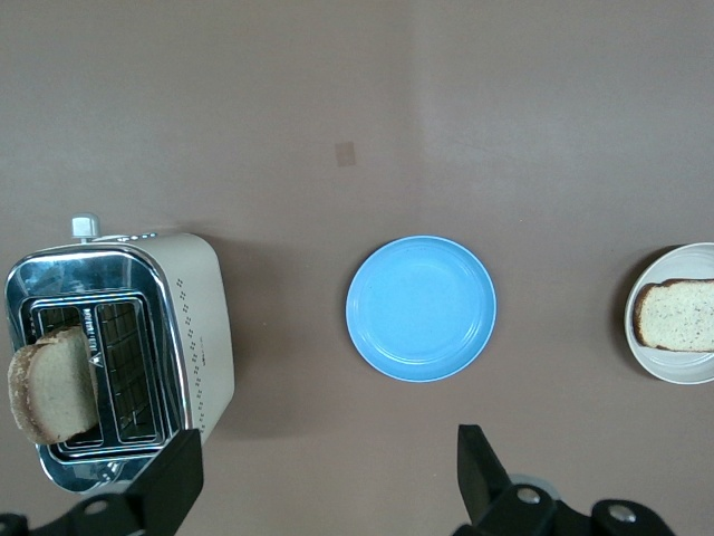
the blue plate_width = 199 mm
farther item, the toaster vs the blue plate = the blue plate
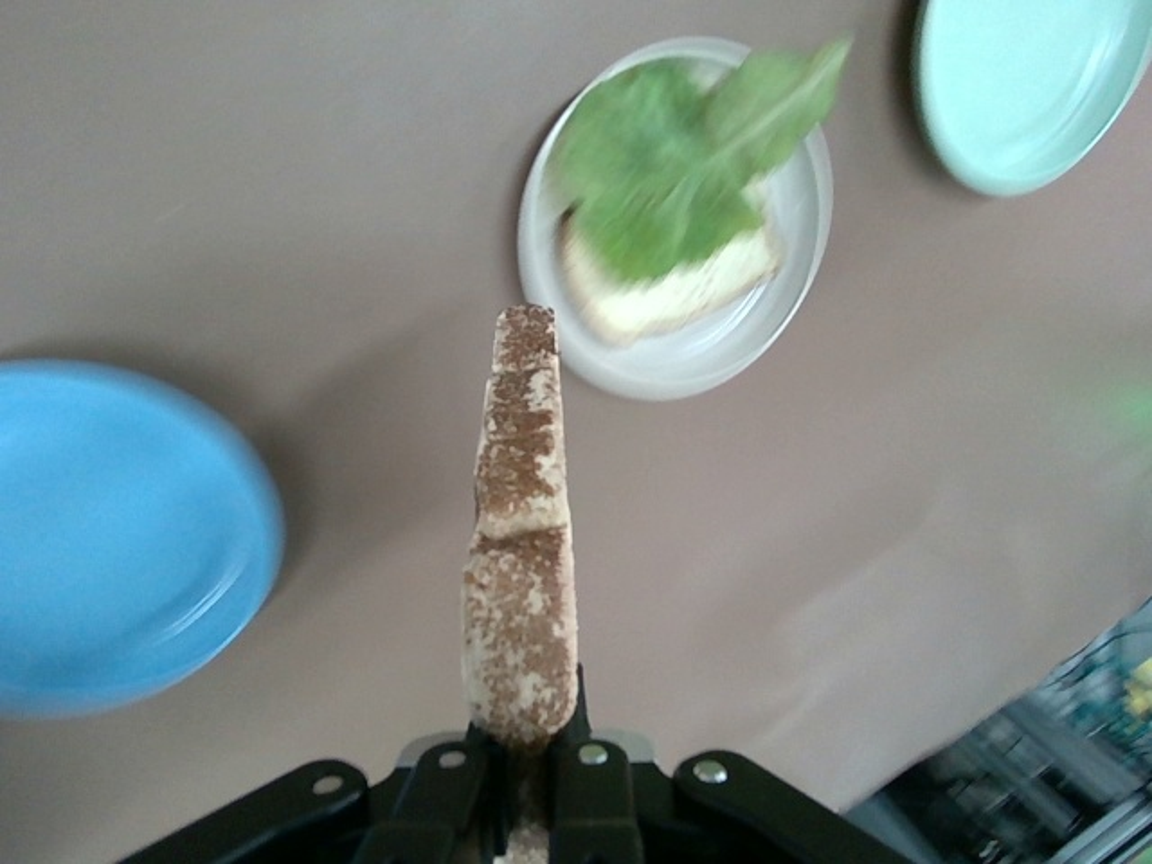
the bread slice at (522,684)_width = 17 mm
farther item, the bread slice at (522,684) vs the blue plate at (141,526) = the blue plate
